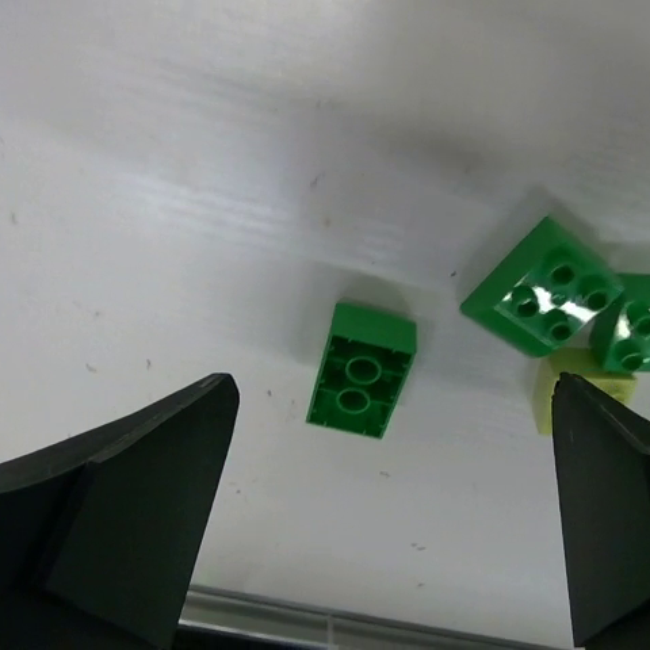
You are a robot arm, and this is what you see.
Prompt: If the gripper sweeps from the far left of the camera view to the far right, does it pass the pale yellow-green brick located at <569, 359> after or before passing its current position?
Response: After

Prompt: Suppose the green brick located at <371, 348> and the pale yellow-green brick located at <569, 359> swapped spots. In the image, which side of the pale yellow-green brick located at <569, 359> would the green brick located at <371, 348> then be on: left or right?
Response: Right

